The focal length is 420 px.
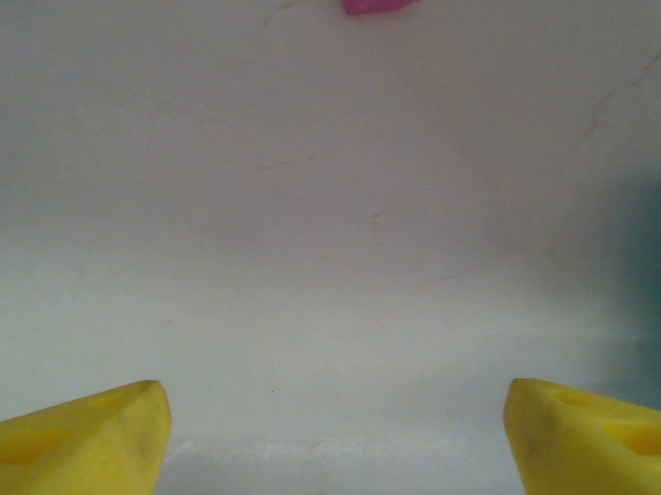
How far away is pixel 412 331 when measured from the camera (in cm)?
21.3

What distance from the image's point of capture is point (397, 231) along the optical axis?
210 mm

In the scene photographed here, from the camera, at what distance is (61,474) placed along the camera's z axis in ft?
0.198

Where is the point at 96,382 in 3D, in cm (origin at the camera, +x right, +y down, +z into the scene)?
(-10.1, 5.9, 17.8)

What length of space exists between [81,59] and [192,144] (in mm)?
56

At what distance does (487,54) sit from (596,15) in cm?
7.7

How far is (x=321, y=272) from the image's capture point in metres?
0.201

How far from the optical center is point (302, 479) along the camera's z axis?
20.1 centimetres

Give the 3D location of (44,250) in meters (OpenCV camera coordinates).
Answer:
(-0.120, 0.001, 0.172)

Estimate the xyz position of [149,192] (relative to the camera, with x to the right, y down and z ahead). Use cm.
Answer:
(-8.0, -2.4, 18.1)

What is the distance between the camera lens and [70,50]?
17.2cm

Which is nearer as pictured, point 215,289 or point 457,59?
point 215,289

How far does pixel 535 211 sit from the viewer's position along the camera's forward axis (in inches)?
9.03

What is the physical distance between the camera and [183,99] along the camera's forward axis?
18.3 centimetres

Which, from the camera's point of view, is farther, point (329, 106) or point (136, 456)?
point (329, 106)

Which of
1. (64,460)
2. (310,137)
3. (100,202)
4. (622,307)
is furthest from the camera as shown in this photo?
(622,307)

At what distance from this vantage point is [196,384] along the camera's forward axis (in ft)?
0.617

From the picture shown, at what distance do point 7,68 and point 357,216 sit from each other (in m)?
0.160

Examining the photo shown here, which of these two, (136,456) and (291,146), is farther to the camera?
(291,146)

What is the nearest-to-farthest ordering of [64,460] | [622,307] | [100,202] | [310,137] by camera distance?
[64,460] → [100,202] → [310,137] → [622,307]

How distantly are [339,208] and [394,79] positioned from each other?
0.071 m

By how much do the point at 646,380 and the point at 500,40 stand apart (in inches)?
8.69

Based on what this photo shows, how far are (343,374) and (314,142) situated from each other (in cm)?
11.4
